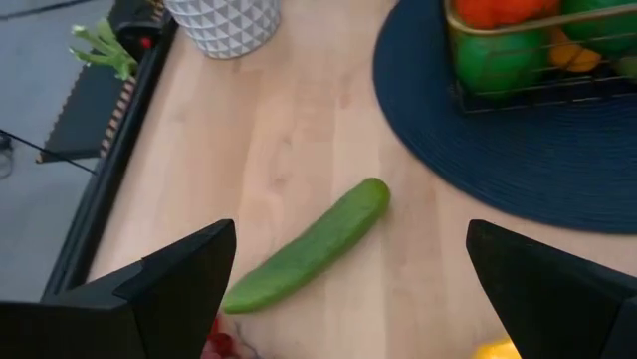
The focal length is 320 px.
the cucumber @ [297, 263] grasp width: 32 mm
longest extent of the cucumber @ [297, 263]: 157 mm
the fruit @ [501, 61] camera depth: 234 mm
